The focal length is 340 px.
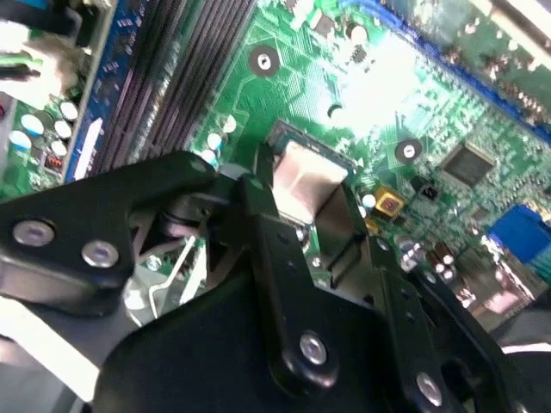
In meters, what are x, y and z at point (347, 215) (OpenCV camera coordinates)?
(0.029, 0.004, 0.137)

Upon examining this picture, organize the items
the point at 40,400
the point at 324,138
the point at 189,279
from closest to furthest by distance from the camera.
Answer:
1. the point at 324,138
2. the point at 189,279
3. the point at 40,400

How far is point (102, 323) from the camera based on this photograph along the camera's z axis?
0.065 meters

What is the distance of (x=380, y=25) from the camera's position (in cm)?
12.6

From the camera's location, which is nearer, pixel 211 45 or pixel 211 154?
pixel 211 45

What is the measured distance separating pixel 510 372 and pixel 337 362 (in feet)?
0.188

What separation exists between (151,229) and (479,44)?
3.94 inches

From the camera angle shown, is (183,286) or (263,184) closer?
(263,184)

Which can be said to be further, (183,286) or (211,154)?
(183,286)

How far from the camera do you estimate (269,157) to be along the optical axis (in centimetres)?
13.9

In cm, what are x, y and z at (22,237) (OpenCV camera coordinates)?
(-4.6, 0.6, 6.2)

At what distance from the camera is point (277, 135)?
0.147 metres

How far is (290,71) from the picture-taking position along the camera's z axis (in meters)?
0.135

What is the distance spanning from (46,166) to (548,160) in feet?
0.747

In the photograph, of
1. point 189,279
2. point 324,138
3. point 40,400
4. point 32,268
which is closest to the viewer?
point 32,268

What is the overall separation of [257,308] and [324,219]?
8.8cm

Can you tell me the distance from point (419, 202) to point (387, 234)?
0.91 inches

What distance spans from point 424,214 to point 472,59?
0.292ft

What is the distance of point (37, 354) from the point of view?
0.205 ft

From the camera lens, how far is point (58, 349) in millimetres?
61

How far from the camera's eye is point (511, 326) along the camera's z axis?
0.138 metres

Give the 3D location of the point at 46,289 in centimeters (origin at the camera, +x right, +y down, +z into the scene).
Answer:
(-4.1, 1.5, 6.1)

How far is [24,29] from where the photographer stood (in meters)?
0.126
